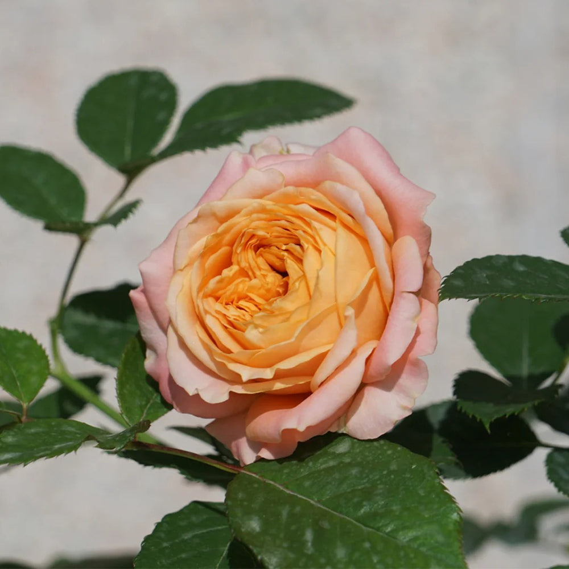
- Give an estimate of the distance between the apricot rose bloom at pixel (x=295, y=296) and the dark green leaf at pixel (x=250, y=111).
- It's about 11.6 cm.
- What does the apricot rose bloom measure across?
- About 6.9 cm.
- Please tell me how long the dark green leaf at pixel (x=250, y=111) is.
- 5.8 cm.
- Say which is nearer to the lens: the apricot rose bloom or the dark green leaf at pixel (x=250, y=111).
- Going with the apricot rose bloom.
